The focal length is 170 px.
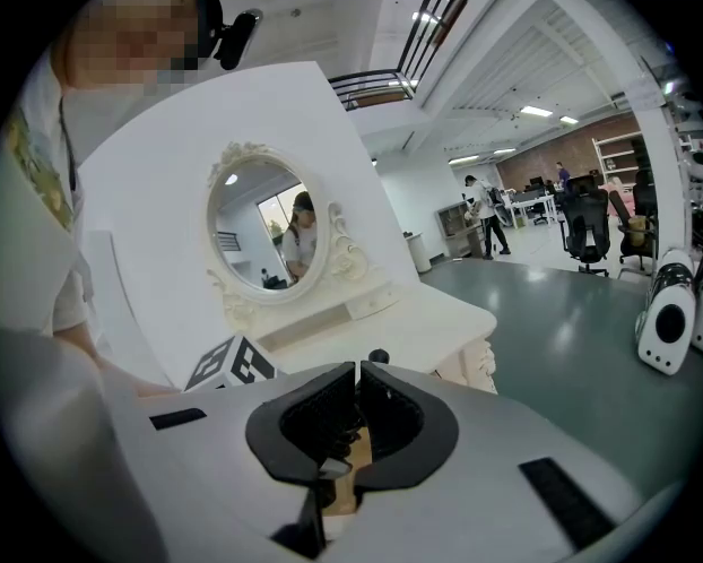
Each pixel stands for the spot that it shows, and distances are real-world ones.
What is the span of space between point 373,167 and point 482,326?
2.227ft

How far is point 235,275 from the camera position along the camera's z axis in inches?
25.17

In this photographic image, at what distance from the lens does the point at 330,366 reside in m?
0.094

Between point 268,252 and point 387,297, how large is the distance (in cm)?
52.4

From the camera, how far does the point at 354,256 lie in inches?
25.18

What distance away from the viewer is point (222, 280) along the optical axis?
0.619 metres

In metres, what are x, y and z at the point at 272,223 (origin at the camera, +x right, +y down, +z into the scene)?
(-0.338, -0.250, 0.680)

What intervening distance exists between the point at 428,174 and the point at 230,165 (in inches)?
151.67

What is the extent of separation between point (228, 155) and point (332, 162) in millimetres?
436

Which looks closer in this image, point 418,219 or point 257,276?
point 257,276

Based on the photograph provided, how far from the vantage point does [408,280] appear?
70.2 centimetres

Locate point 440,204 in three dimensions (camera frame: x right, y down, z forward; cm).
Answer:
(189.1, -165.6, 323.4)

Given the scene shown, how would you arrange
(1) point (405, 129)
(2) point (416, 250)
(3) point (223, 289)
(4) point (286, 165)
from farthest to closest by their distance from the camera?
1. (2) point (416, 250)
2. (1) point (405, 129)
3. (3) point (223, 289)
4. (4) point (286, 165)

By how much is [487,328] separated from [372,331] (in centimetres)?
28.6

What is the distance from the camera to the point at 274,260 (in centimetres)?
69.7

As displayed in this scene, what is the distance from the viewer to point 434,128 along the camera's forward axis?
2.153m

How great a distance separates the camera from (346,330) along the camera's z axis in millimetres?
537

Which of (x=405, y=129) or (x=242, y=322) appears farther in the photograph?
(x=405, y=129)

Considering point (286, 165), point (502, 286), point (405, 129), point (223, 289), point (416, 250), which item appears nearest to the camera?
point (286, 165)

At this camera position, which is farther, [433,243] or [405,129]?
[433,243]

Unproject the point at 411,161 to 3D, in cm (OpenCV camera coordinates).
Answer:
(127.6, -255.7, 308.1)

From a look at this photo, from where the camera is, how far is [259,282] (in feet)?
2.224

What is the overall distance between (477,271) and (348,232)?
2.580 metres
